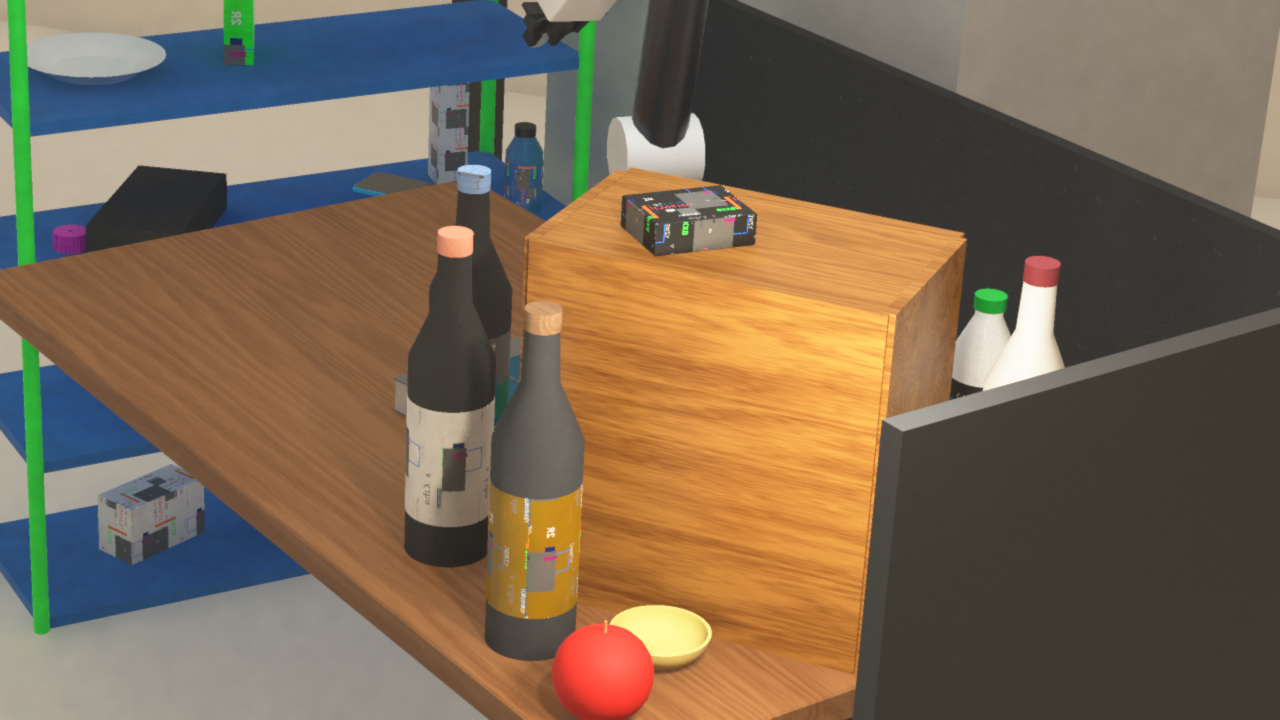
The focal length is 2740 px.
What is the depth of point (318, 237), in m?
3.103
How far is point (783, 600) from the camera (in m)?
2.275
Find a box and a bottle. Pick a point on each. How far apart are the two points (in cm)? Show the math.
Box: pixel (688, 220), depth ≈ 223.0 cm
Bottle: pixel (449, 418), depth ≈ 234.7 cm
Gap in the image plane ≈ 26.1 cm
Depth gap = 234.7 - 223.0 = 11.7 cm
Total distance = √(gap in the image plane² + depth gap²) = √(26.1² + 11.7²) = 28.6 cm
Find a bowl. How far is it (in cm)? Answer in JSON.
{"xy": [667, 633], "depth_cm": 230.6}
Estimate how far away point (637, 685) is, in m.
2.151
